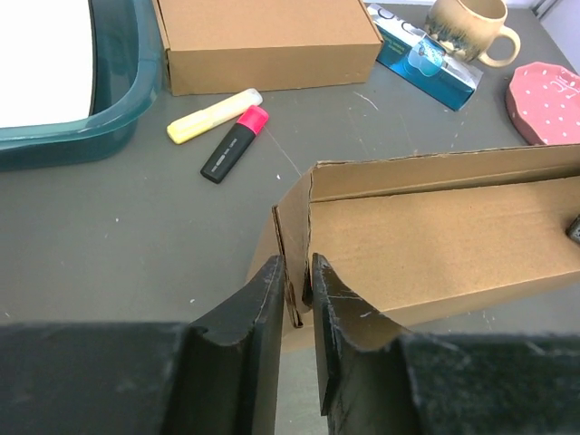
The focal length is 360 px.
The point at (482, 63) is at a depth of 56 centimeters.
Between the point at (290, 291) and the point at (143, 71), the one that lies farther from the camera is the point at (143, 71).
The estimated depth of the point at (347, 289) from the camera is 10 centimeters.
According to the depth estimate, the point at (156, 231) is 34 centimeters from the camera.
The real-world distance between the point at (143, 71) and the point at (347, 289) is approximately 30 centimeters.
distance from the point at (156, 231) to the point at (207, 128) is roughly 13 centimeters
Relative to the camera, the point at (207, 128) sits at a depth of 39 centimeters.
